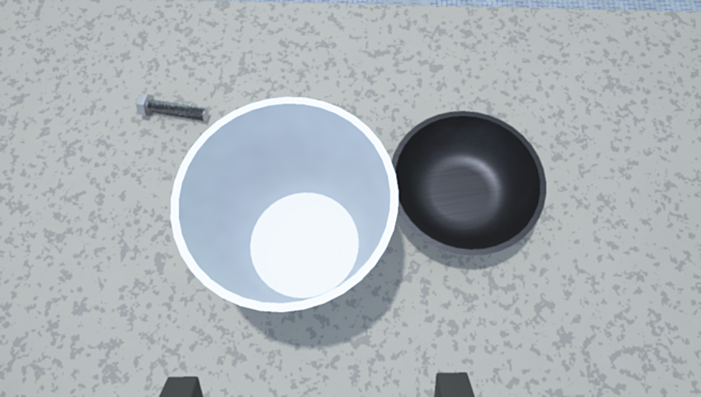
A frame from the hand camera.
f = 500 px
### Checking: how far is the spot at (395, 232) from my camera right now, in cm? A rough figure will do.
Depth: 28 centimeters.

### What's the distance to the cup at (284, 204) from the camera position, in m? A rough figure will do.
Depth: 0.28 meters.

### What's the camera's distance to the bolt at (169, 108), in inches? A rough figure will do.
I'd say 12 inches.

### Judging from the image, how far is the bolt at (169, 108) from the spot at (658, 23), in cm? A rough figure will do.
Around 31 centimeters.

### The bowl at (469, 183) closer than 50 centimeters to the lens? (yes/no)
yes

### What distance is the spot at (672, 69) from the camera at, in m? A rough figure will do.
Estimated at 0.31 meters.

